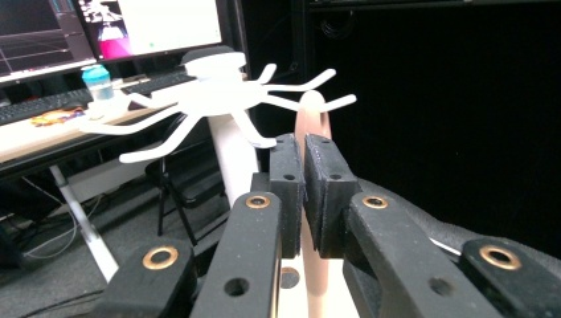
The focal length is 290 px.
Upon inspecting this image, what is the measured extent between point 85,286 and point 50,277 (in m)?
0.215

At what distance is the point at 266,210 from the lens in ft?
0.234

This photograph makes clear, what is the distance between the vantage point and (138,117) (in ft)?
3.401

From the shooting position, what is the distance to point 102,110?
1118 millimetres

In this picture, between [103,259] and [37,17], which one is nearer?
[37,17]

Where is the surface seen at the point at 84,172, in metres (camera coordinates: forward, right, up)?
(1.473, -1.014, -0.070)

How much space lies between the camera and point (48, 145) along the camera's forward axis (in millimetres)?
873

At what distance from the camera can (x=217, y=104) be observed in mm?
117

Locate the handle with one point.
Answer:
[311, 115]

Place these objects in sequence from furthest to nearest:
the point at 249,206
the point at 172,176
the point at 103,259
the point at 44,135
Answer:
the point at 103,259
the point at 172,176
the point at 44,135
the point at 249,206

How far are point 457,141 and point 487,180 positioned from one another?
0.632ft

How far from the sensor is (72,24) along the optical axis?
122.9cm

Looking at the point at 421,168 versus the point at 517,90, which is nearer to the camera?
the point at 517,90

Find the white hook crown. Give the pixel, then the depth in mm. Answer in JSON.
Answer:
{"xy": [218, 93], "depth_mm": 120}

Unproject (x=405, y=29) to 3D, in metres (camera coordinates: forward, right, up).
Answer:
(1.106, 0.485, 0.501)

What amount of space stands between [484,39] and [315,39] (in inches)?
28.26

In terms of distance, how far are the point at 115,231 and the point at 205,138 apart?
93.4 centimetres

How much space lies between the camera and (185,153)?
1426mm

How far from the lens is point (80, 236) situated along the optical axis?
160.8 centimetres
